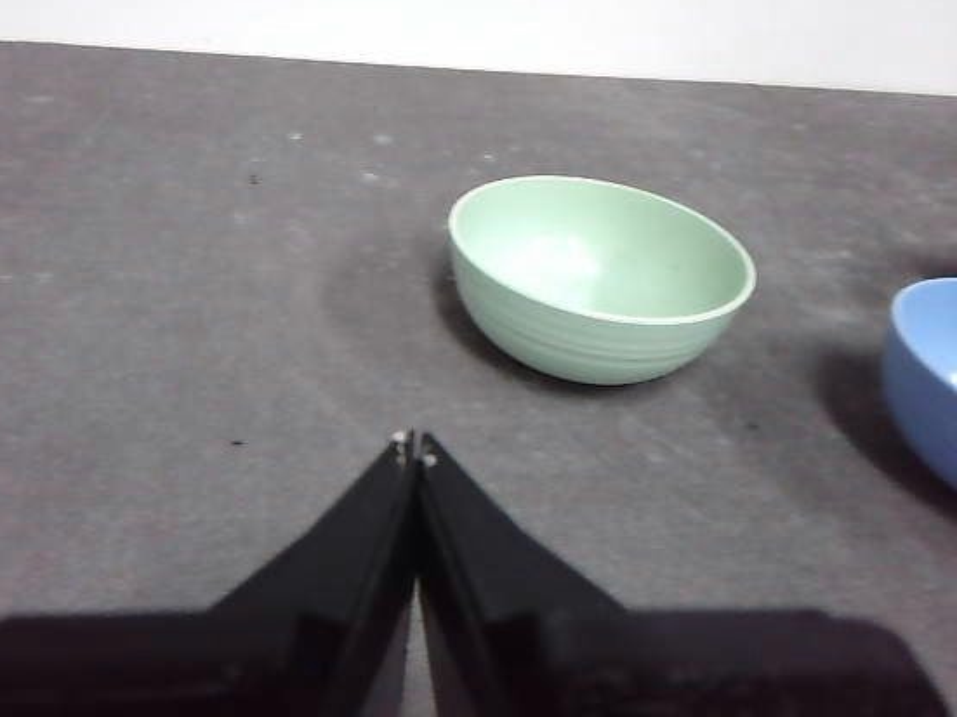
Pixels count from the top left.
Q1. In this picture, how far from the camera is the blue bowl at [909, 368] in inches?
A1. 12.1

Q2. lateral offset of the blue bowl from the end effector's fingertips. Report lengths in inches.
A2. right: 7.6

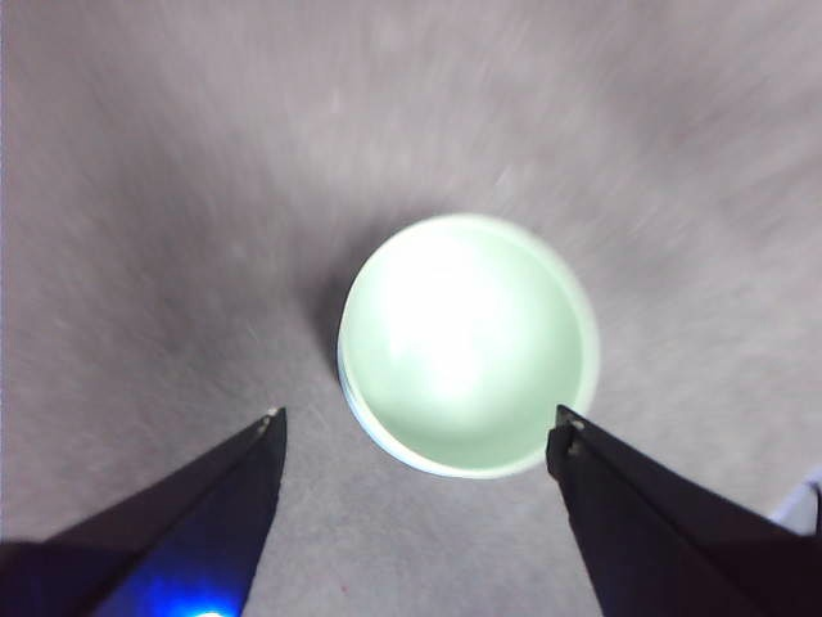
Q3. In this picture, how far from the camera is the green bowl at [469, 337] in inches?
A3. 15.0

Q4. lateral offset of the green bowl from the end effector's fingertips. Report lengths in inches.
A4. right: 1.3

